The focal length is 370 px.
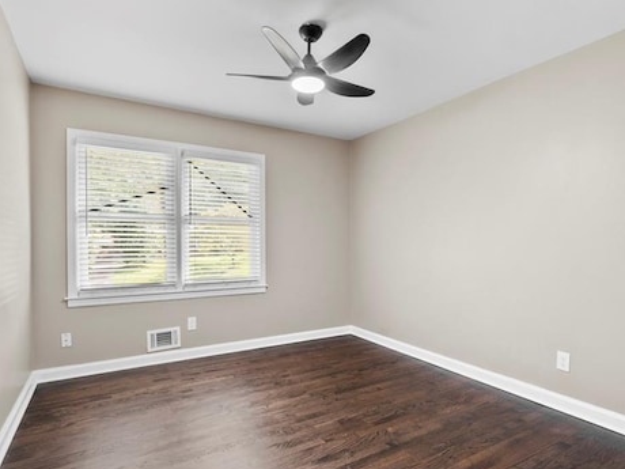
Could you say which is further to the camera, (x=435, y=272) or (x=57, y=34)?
(x=435, y=272)

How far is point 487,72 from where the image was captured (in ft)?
10.1

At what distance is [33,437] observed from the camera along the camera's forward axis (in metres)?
2.15

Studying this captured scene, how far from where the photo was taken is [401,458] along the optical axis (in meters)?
2.03

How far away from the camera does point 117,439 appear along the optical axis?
2.15 m

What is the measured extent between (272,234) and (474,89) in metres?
2.48

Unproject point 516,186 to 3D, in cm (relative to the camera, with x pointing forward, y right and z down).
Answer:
(308, 165, -38)

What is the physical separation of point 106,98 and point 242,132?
1.35 m

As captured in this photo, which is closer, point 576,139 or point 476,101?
point 576,139

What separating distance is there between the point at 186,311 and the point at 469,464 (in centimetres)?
282

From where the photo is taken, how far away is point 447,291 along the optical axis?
11.9 feet

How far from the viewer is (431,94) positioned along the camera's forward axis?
3499mm

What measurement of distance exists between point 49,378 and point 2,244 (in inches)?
63.5

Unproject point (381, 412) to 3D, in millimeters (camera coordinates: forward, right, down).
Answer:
(2590, 487, 1284)

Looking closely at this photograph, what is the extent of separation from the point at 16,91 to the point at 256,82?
1.73m

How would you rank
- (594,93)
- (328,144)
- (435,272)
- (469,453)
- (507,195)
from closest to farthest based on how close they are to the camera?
(469,453)
(594,93)
(507,195)
(435,272)
(328,144)

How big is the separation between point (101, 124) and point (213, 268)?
68.1 inches

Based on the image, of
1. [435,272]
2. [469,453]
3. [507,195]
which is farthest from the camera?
[435,272]

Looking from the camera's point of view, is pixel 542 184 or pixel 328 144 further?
pixel 328 144

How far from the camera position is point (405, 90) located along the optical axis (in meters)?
3.40

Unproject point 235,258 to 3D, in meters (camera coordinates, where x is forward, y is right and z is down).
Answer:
(4.07, -0.87, 0.28)

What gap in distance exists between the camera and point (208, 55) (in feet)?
8.96

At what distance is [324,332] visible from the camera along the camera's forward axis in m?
4.63
